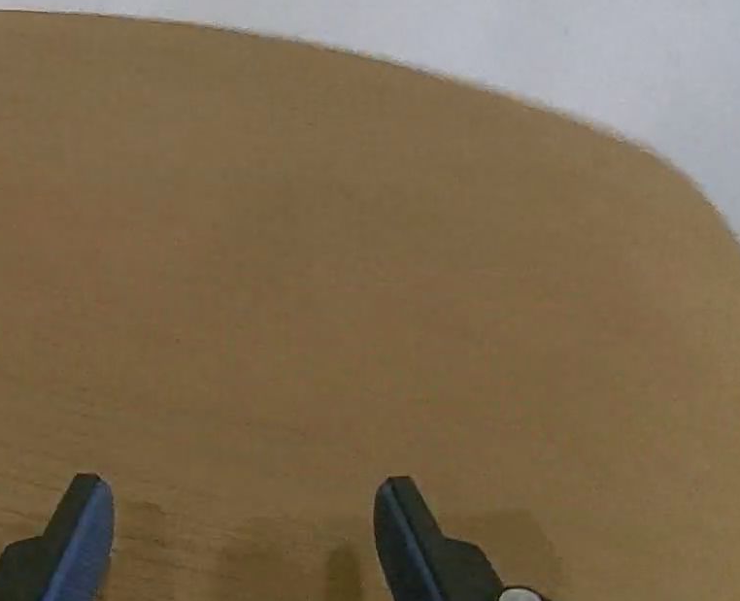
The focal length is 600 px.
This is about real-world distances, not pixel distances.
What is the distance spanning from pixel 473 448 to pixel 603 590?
0.054 metres

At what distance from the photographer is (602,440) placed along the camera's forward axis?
174mm

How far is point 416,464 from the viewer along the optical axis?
0.147m

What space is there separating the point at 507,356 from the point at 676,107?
0.436 metres

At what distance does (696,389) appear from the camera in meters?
0.213

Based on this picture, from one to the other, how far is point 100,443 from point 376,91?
0.257 meters

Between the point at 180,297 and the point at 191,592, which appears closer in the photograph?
the point at 191,592

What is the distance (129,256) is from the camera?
0.172 metres

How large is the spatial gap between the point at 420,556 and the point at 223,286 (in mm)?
112

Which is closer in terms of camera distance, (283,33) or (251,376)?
(251,376)

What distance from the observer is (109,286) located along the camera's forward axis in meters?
0.160

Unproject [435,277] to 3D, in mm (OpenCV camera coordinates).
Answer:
(23, -8, 208)

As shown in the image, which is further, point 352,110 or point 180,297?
point 352,110

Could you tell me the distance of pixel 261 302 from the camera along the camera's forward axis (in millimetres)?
174

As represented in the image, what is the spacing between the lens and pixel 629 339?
0.219 m

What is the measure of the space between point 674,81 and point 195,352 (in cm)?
50.5

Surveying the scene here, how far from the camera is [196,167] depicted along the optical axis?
0.218 meters

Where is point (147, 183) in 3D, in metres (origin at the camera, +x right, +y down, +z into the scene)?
(-0.079, -0.043, 0.203)

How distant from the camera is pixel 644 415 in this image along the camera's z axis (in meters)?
0.190

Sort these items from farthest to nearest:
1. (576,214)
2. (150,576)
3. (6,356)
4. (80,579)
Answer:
(576,214), (6,356), (150,576), (80,579)

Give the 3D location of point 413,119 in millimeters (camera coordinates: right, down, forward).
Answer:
(25, -94, 306)

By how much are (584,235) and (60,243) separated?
0.727 feet

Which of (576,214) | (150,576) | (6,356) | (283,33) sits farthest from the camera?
(283,33)
